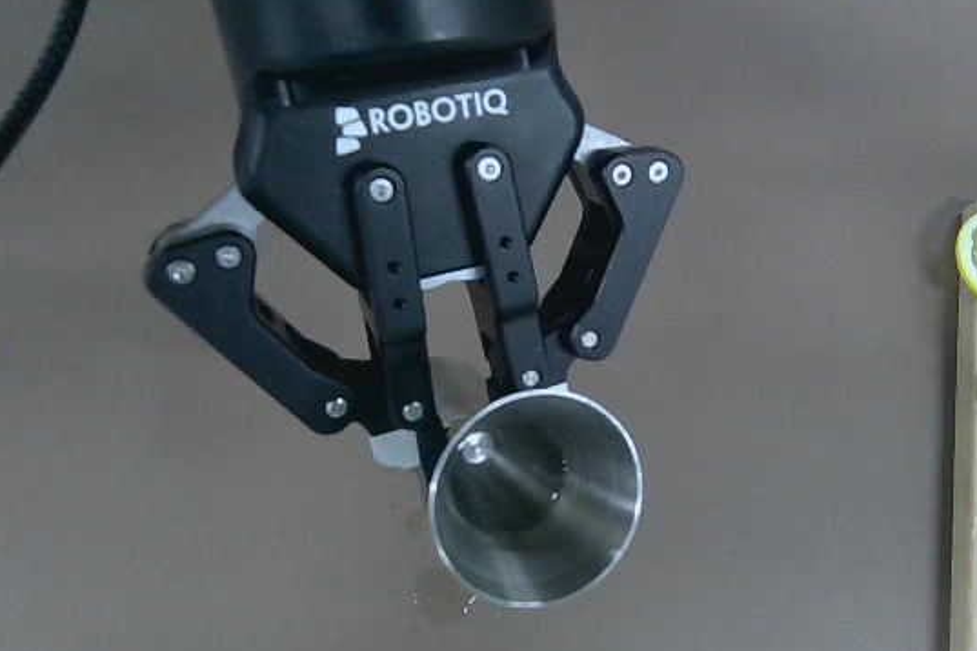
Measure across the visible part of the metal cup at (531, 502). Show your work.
Real size ≈ 4.9 cm
Edge pixels: (457, 577), (615, 419)
Size in the image = √((615 - 457)² + (577 - 419)²) = 223 px
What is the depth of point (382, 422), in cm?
21.8
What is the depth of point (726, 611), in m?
0.436
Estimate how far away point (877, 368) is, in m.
0.471
